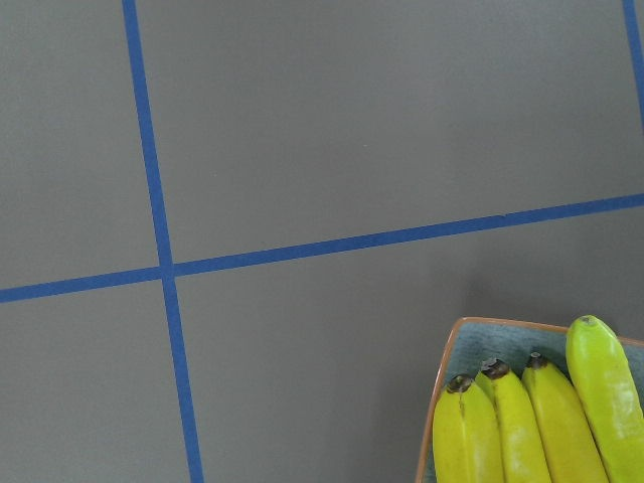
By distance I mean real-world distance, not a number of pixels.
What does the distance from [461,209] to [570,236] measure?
0.092 m

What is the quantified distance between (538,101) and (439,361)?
22.6cm

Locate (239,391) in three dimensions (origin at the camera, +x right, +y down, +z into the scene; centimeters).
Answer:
(-6.4, 11.6, 36.4)

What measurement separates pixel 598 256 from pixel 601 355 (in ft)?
0.394

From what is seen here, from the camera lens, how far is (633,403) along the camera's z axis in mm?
294

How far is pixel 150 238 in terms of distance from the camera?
1.190 feet

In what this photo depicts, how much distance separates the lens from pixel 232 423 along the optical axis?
363mm

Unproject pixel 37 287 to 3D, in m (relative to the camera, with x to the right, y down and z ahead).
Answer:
(-0.218, 0.034, 0.358)

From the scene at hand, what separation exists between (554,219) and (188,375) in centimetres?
31.7

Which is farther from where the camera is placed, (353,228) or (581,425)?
(353,228)

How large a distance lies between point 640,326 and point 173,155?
400mm

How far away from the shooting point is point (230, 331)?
364 mm

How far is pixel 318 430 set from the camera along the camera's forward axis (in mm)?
366

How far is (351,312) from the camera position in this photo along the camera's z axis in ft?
1.210

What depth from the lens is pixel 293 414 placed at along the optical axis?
1.199ft

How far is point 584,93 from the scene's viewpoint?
381mm

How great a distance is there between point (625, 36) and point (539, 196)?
0.501 feet

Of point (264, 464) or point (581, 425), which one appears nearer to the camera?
point (581, 425)

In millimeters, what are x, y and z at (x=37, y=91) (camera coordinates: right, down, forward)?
(-220, -118, 361)

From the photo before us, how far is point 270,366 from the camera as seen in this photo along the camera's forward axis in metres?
0.365
